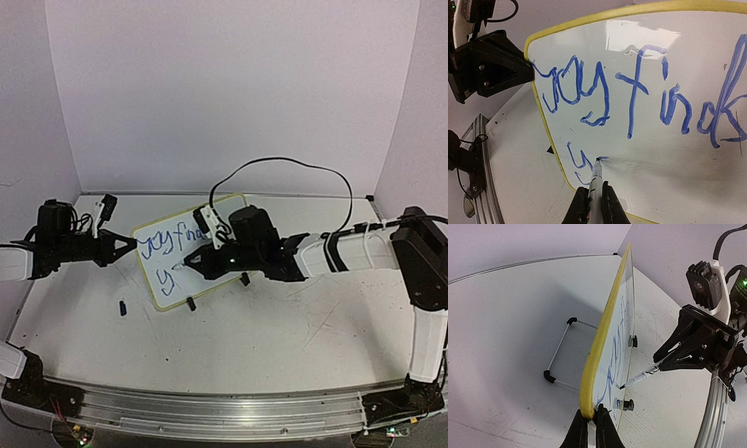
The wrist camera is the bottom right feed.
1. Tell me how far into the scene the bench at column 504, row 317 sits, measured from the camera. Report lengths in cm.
30.9cm.
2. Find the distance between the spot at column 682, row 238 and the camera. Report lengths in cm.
58.7cm.
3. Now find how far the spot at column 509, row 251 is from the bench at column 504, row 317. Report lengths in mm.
261mm.
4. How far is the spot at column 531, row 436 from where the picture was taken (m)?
0.195m.
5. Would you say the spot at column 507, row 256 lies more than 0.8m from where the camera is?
No.
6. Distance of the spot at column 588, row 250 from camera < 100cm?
Yes.
